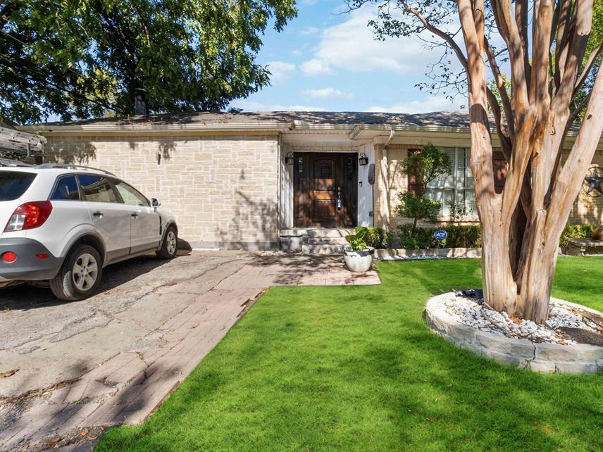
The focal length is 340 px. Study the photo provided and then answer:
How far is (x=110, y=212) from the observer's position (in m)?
5.42

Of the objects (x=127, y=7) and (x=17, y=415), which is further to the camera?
(x=127, y=7)

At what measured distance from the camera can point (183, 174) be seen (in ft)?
30.6

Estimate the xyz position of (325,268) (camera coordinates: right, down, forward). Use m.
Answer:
(0.51, 0.87, 6.93)

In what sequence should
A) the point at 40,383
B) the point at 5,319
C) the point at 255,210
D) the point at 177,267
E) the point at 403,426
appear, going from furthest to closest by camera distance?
the point at 255,210 > the point at 177,267 > the point at 5,319 > the point at 40,383 > the point at 403,426

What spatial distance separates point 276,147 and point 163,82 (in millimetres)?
7057

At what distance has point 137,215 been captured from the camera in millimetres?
6153

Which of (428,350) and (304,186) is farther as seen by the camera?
(304,186)

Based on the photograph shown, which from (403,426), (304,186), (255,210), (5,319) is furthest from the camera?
(304,186)

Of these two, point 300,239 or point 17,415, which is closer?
point 17,415

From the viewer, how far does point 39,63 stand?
32.0 ft

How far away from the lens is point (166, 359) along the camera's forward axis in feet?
10.2

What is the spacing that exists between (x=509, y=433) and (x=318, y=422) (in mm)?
1121

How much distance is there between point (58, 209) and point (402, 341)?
172 inches

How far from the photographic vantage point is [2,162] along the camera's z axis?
5.05 metres

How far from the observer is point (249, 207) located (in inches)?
359

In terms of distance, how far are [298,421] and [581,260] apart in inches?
329

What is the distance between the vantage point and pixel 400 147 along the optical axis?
899 centimetres

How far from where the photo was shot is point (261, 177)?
9.05 m

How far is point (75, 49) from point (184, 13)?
328cm

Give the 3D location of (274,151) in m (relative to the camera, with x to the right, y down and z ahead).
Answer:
(-0.68, -1.93, 8.99)

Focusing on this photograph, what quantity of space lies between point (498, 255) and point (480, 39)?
2.12 m

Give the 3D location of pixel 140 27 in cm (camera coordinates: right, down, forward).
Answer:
(-569, -707, 1263)
